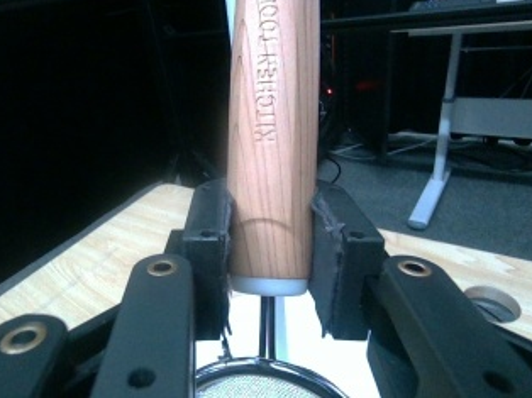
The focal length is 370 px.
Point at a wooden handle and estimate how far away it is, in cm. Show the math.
Pixel: (277, 36)
Opposite edges: (229, 134), (315, 136)
Apparent span = √((315 - 229)² + (136 - 134)²) = 86 px
True span ≈ 2.2 cm
Depth = focal length · true span / apparent span = 370 · 2.2 / 86 = 9.5 cm
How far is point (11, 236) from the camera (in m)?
1.079
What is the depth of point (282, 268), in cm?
9.3
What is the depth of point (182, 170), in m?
1.572
